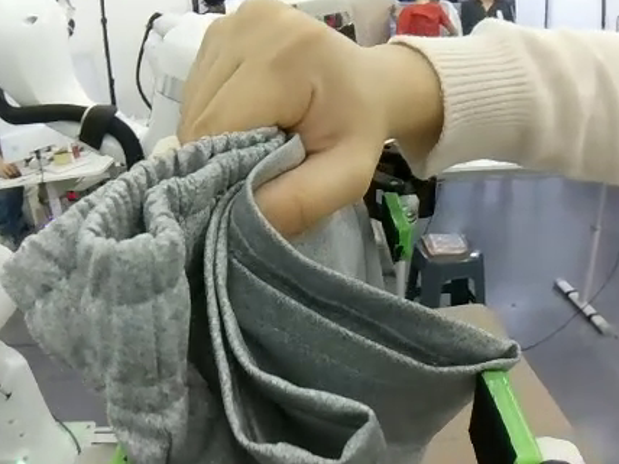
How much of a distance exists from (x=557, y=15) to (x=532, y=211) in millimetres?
3059

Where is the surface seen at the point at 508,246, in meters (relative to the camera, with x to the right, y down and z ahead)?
(1.211, 0.086, 3.054)

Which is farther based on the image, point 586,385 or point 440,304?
point 440,304

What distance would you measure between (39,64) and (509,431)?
556mm

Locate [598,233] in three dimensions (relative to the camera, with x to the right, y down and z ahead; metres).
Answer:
(1.326, 0.002, 2.174)

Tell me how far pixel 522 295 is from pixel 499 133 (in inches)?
99.14

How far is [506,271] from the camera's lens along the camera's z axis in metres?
2.791

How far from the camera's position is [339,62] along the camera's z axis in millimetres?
199

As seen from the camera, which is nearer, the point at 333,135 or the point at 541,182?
the point at 333,135

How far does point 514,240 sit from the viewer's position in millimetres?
3129

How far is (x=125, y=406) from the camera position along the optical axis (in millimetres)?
102

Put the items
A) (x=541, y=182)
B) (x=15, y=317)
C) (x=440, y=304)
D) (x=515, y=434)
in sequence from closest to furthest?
(x=515, y=434) → (x=440, y=304) → (x=15, y=317) → (x=541, y=182)

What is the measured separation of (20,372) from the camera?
68.8 centimetres

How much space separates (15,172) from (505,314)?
8.043 feet

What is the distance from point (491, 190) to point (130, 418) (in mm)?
4148

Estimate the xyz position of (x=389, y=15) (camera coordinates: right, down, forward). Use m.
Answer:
(0.625, -1.734, 3.925)

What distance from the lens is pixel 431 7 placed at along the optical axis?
369.7 cm

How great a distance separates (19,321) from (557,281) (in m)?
2.924

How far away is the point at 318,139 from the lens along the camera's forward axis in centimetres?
20.0

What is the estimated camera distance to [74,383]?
2.074m

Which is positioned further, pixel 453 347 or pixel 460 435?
pixel 460 435

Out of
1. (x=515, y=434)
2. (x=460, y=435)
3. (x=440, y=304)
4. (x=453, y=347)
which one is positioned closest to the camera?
(x=515, y=434)

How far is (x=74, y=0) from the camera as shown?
7.373ft
